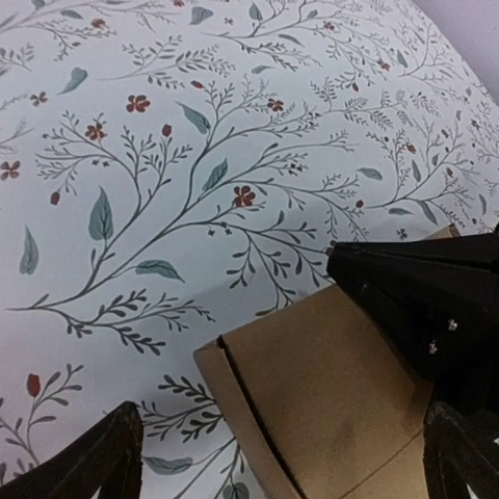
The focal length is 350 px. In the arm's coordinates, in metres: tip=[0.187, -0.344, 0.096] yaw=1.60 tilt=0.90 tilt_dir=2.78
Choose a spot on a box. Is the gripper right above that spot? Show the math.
Box: pixel (319, 397)
Spot straight below the gripper: (205, 402)
Error right in the picture ≈ 0.037 m
Error up in the picture ≈ 0.006 m
Picture right, in the arm's axes = (cos(yaw), sin(yaw)) = (cos(1.60), sin(1.60)) = (-0.029, 1.000)
Picture up, in the arm's axes = (-sin(yaw), cos(yaw)) = (-1.000, -0.029)
Move = error right · picture right + error up · picture up = 0.037 · (-0.029, 1.000) + 0.006 · (-1.000, -0.029) = (-0.007, 0.037) m
New position = tip + move = (0.187, -0.344) + (-0.007, 0.037) = (0.180, -0.307) m
Distance to move = √((-0.007)² + 0.037²) = 0.038 m
Lined up (within 0.02 m)? 0.038 ≥ 0.02, so no
